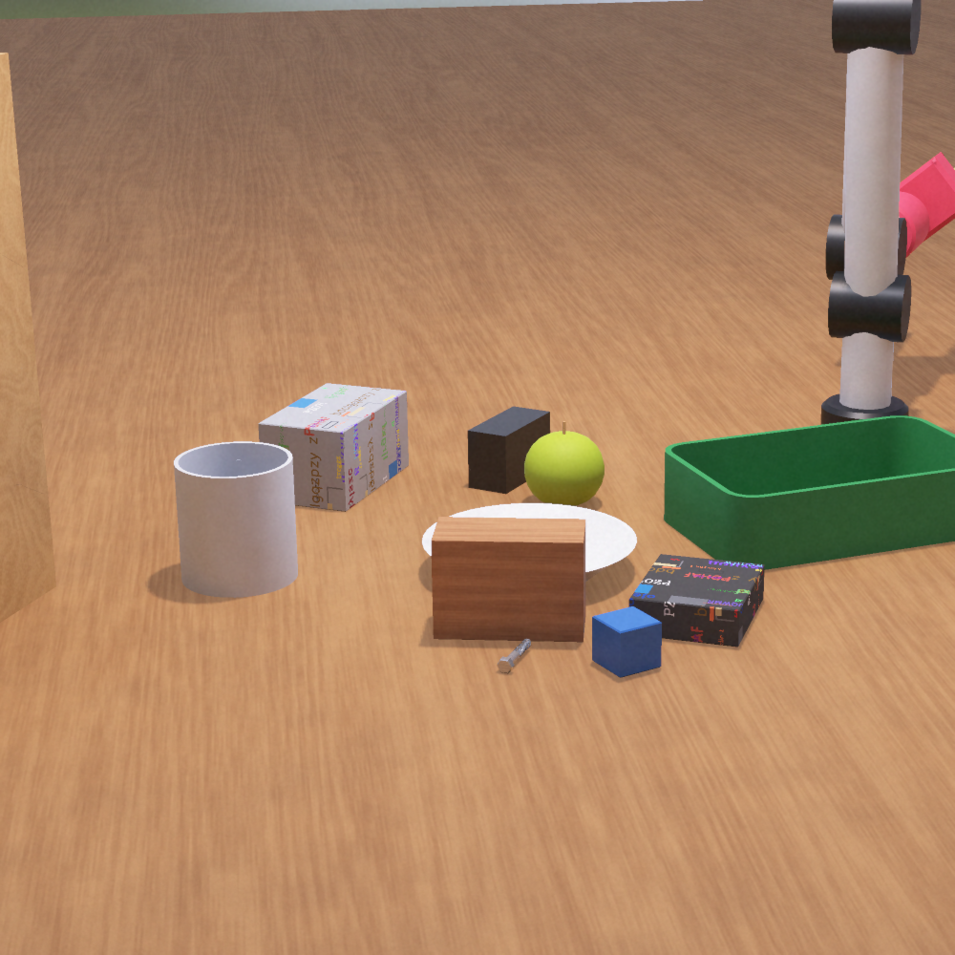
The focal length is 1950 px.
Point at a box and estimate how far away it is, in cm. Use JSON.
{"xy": [701, 598], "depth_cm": 128.4}
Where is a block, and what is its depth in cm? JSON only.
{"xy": [503, 448], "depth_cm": 155.9}
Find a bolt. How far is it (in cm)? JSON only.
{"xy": [513, 657], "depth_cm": 124.6}
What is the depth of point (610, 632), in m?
1.229
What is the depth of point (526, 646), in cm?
126.5
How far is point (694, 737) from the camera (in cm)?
114.8
